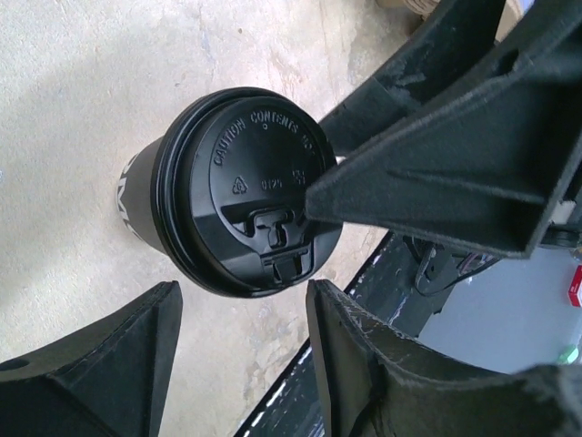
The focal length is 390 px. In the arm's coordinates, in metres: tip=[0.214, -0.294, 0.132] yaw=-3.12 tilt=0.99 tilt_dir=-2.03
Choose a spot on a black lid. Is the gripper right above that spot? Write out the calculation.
Black lid: pixel (255, 155)
Going straight down, the gripper lands at: (242, 287)
Offset right in the image ≈ 0.005 m
Offset up in the image ≈ 0.052 m
Image right, in the arm's axes = (cos(yaw), sin(yaw)) = (cos(-3.12), sin(-3.12)) = (-1.000, -0.022)
Image up, in the arm's axes = (-sin(yaw), cos(yaw)) = (0.022, -1.000)
Move = offset right * image right + offset up * image up = 0.005 * (-1.000, -0.022) + 0.052 * (0.022, -1.000) = (-0.004, -0.052) m
Target = tip + move = (0.214, -0.294) + (-0.004, -0.052) = (0.210, -0.346) m
Length of the move = sqrt((-0.004)^2 + (-0.052)^2) = 0.052 m
Lined up (within 0.02 m)? 0.052 >= 0.02, so no
